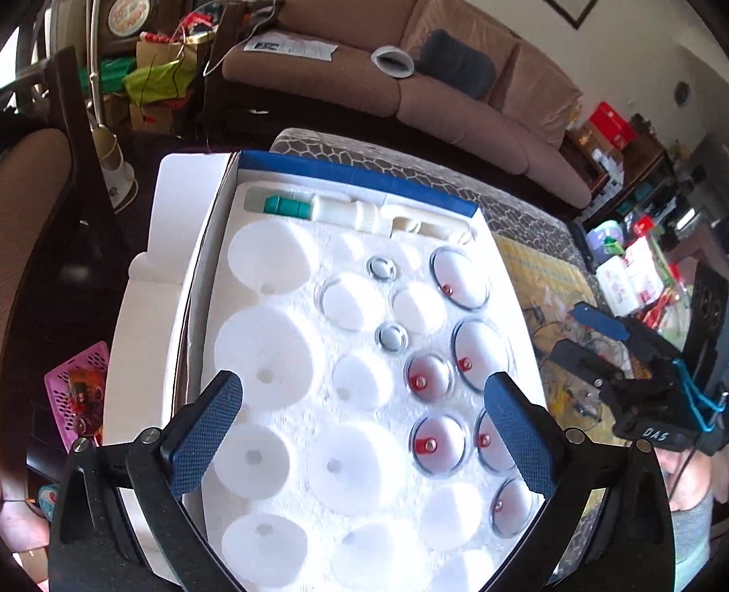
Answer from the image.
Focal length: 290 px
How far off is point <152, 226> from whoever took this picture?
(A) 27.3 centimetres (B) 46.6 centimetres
A

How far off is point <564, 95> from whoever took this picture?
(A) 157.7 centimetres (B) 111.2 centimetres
B

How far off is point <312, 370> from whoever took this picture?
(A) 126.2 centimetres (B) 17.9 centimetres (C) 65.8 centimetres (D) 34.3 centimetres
B

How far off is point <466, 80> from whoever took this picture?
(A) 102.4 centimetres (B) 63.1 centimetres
A

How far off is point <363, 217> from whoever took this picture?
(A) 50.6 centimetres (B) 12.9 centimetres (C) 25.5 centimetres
C

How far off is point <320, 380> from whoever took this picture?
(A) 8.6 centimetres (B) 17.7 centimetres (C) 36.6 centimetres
B

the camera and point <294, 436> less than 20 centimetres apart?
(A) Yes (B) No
A

